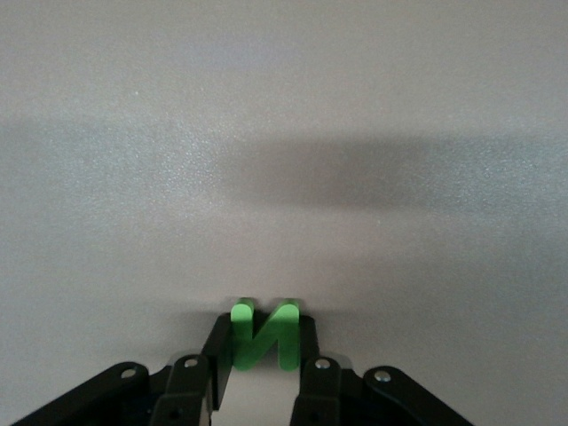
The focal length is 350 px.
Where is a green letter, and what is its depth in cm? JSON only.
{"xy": [280, 328], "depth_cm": 14.6}
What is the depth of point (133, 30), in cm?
14.0
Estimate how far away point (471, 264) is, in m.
0.149
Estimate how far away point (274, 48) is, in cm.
13.9
